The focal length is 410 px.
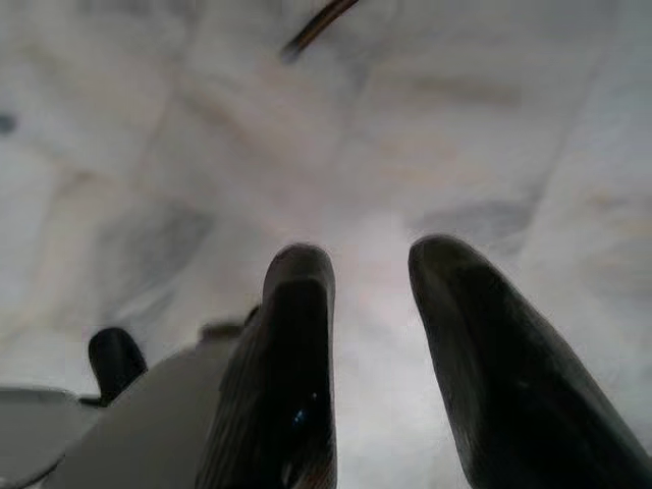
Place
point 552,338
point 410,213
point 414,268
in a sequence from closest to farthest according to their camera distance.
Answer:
point 552,338, point 414,268, point 410,213

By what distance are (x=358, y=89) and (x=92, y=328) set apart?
0.573 metres

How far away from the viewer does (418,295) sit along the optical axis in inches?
3.70

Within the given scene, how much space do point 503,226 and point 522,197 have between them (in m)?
0.055

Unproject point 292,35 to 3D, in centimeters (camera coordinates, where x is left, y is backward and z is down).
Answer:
(5.6, -65.9, -33.5)

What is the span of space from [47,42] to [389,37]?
67.2 centimetres

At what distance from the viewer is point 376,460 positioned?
25.22 inches

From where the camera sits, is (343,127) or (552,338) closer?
(552,338)

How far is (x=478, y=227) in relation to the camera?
635 millimetres

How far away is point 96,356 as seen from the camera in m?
0.636

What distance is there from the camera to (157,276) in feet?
2.156

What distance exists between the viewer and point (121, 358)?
0.620 m

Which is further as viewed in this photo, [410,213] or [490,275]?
[410,213]

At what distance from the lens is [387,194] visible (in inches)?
25.26

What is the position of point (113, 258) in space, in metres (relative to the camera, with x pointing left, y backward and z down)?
(0.345, -0.660, 0.025)

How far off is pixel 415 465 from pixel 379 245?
34.6cm

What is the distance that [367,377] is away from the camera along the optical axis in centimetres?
64.3

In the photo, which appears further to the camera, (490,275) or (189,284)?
(189,284)

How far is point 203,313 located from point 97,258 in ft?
0.639

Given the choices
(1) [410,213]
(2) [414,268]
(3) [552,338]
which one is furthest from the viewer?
(1) [410,213]

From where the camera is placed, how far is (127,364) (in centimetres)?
62.6

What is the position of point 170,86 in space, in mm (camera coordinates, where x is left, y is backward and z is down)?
(266, -693, -266)

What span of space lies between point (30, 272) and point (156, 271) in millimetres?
209
